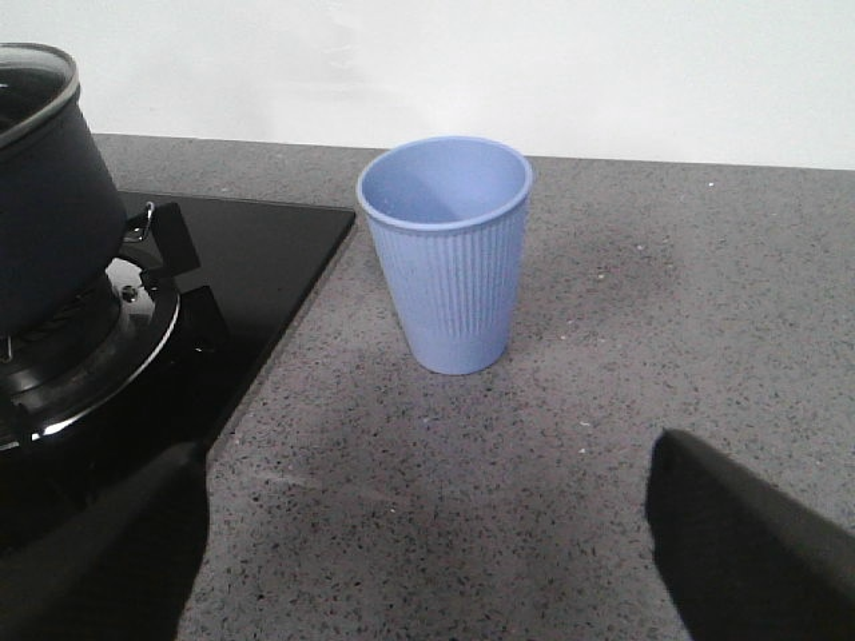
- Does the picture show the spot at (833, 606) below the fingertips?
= yes
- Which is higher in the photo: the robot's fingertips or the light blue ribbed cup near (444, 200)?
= the light blue ribbed cup near (444, 200)
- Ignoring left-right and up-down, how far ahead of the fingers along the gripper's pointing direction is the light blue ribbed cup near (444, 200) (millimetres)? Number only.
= 246
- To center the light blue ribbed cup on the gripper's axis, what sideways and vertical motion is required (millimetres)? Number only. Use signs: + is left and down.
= (-9, -2)
